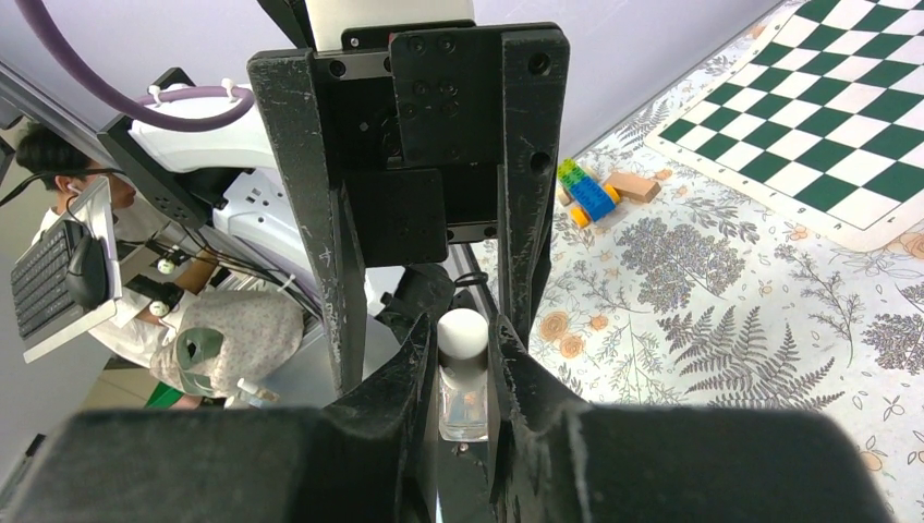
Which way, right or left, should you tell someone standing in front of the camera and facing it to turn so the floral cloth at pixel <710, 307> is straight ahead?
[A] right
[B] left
B

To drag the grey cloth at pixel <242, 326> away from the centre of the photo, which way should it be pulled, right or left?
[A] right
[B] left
B

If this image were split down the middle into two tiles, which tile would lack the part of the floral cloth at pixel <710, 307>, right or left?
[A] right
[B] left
B

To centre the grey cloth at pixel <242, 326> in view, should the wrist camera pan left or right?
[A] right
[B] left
B

